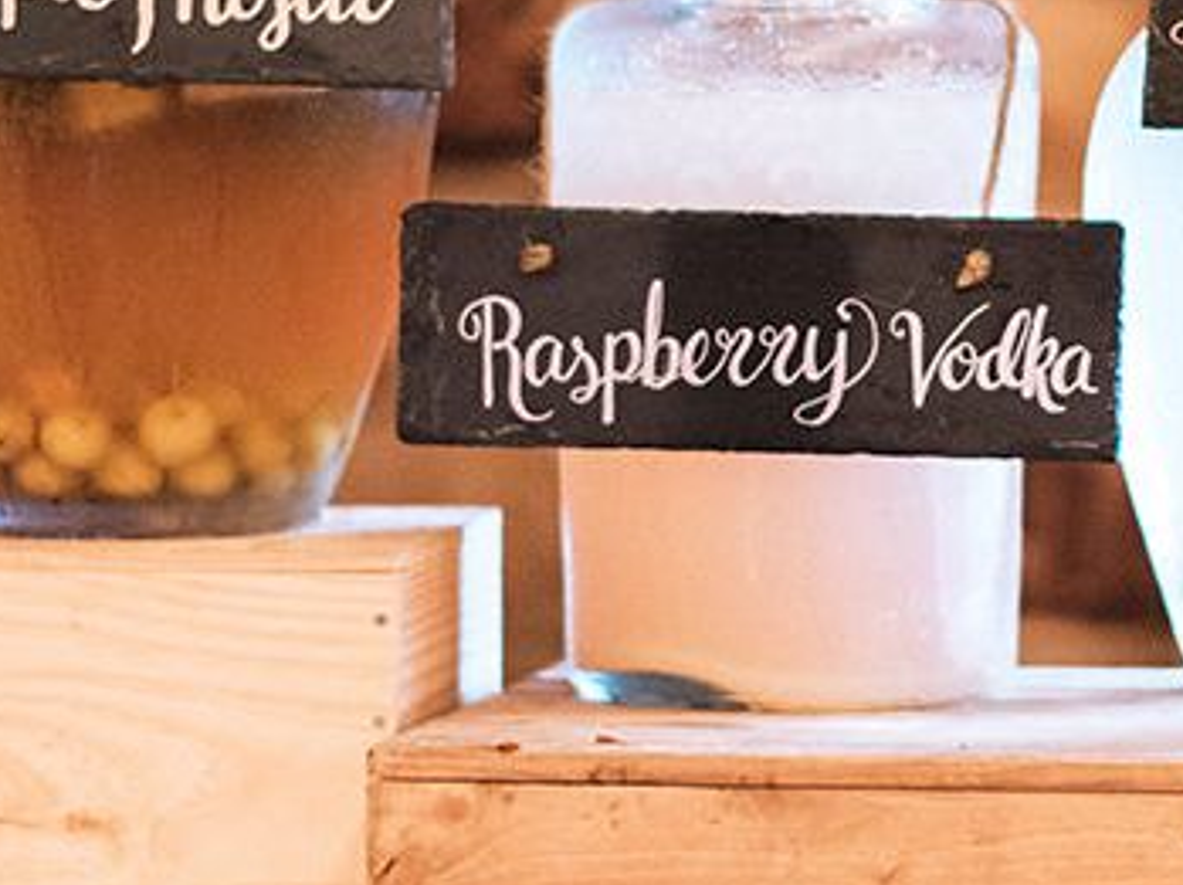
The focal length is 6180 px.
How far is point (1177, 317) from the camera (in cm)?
196.8
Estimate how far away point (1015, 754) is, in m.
1.912
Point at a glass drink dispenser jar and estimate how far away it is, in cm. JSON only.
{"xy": [788, 127], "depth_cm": 199.0}
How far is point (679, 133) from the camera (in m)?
1.996
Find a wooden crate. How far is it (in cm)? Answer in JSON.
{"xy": [1042, 866], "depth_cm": 190.2}
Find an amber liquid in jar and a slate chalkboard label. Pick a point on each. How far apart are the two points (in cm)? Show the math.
Amber liquid in jar: pixel (137, 289), depth: about 203.6 cm
Slate chalkboard label: pixel (757, 333), depth: about 195.6 cm
Gap in the image plane: about 20.6 cm
Depth gap = 203.6 - 195.6 = 8.0 cm
Total distance = sqrt(gap in the image plane^2 + depth gap^2) = sqrt(20.6^2 + 8.0^2) = 22.1 cm
